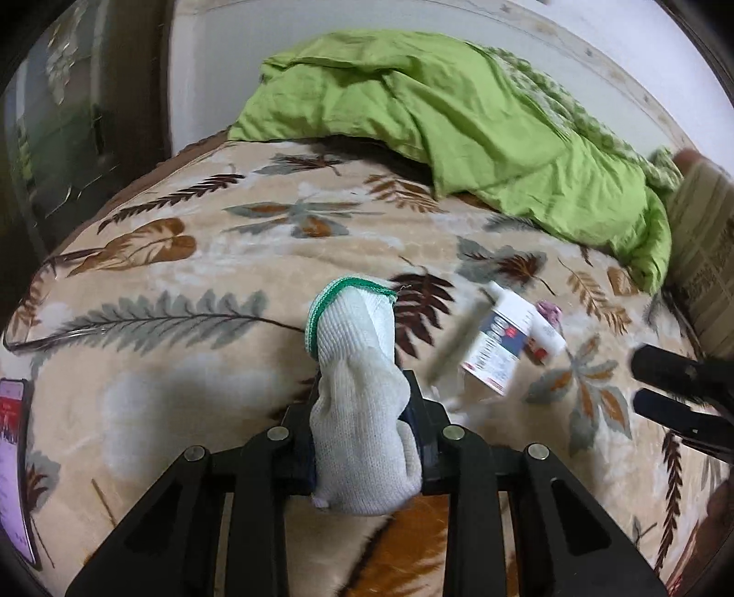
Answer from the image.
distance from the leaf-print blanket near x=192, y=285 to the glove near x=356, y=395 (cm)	19.9
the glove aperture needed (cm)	2.9
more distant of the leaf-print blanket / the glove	leaf-print blanket
